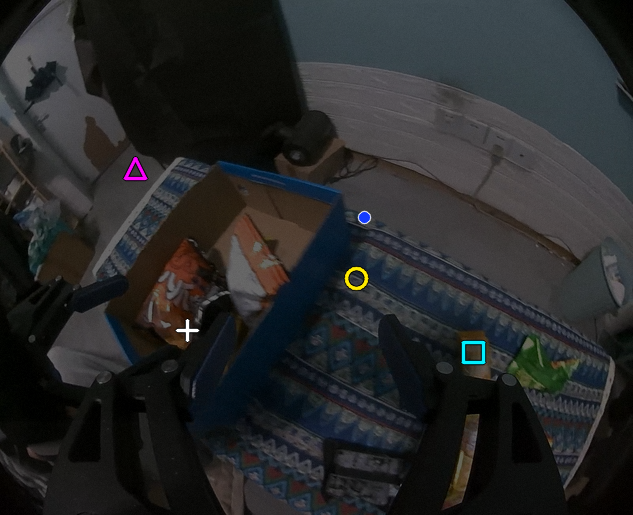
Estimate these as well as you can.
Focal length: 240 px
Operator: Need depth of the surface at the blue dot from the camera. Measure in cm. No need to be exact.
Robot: approximately 36 cm
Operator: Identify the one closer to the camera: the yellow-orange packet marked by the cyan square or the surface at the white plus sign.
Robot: the yellow-orange packet marked by the cyan square
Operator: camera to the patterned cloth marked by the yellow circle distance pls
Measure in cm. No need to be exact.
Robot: approximately 31 cm
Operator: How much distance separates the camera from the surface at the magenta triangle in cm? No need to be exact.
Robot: approximately 142 cm
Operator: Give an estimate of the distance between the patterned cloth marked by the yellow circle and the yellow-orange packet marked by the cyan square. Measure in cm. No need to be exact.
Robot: approximately 19 cm
